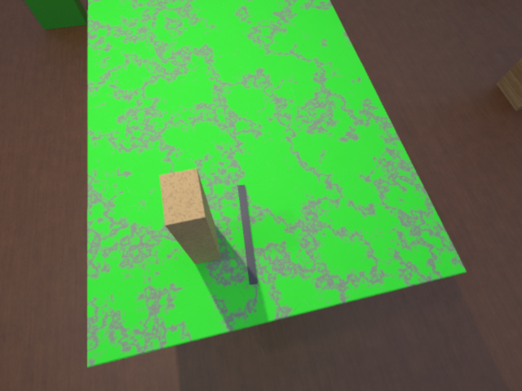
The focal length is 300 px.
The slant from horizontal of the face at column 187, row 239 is 90°.
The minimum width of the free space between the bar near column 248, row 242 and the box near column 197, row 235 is 5 centimetres.
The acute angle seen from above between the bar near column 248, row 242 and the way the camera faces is 12°.
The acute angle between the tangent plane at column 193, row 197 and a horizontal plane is 0°.
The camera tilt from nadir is 25°.
